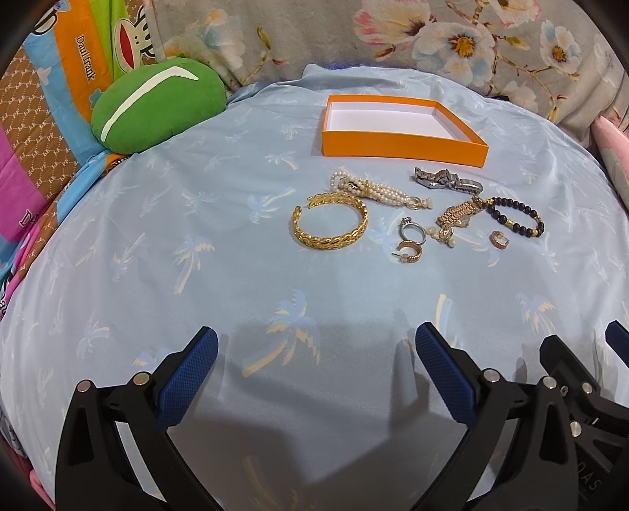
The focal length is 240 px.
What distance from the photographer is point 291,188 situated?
0.733 feet

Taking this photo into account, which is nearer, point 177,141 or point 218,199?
point 218,199

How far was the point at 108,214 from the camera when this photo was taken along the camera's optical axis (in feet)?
0.776

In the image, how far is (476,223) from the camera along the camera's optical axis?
175mm

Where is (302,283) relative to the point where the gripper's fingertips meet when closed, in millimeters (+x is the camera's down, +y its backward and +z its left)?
(-17, -20, 7)

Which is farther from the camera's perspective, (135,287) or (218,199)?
(218,199)

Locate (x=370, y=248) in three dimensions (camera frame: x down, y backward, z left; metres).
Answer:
(-0.005, -0.165, -0.039)

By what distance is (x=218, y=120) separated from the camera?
1.339 feet

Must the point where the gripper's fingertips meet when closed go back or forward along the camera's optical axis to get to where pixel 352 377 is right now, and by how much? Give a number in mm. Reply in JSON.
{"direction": "back", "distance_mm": 21}

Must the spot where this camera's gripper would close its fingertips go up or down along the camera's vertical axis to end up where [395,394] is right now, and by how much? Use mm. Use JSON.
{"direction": "down", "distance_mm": 34}

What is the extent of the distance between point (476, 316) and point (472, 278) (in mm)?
30

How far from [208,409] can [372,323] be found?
0.103 metres

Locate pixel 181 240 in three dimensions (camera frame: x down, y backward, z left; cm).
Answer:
(-1.3, -18.8, 11.6)

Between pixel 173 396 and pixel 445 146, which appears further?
pixel 445 146

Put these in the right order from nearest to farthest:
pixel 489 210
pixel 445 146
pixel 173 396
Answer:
pixel 173 396 < pixel 489 210 < pixel 445 146

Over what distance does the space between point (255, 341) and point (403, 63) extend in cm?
64.1

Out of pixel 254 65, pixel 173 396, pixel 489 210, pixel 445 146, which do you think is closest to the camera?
pixel 173 396

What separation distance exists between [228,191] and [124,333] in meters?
0.167

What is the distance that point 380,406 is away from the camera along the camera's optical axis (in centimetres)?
9.8

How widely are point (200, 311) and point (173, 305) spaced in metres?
0.024

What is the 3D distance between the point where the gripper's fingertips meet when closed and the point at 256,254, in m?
0.067

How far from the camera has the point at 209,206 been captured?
216 mm

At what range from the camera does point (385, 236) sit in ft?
0.562

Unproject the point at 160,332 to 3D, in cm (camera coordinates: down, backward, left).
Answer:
(5.1, -13.1, 10.2)

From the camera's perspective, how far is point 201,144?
341 millimetres

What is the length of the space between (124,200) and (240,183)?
0.626ft

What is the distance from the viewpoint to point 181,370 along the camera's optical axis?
0.074 metres
